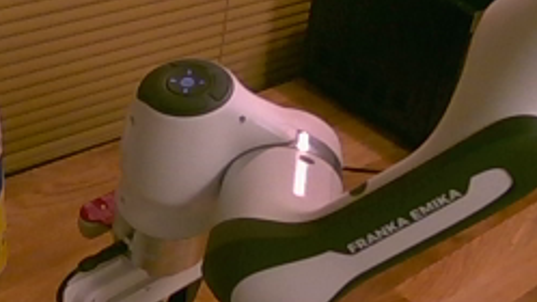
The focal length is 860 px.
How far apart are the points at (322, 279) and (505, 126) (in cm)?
15.7
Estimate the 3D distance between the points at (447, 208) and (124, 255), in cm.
29.2
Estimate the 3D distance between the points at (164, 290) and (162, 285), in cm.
1.0
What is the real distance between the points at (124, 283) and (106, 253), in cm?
3.5
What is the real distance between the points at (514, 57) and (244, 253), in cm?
21.4
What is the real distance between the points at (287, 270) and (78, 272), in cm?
20.1
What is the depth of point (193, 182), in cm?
65.1
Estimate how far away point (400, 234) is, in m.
0.563
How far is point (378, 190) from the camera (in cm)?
55.6
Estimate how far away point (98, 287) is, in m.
0.714
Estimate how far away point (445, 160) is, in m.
0.535
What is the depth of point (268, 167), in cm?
63.5
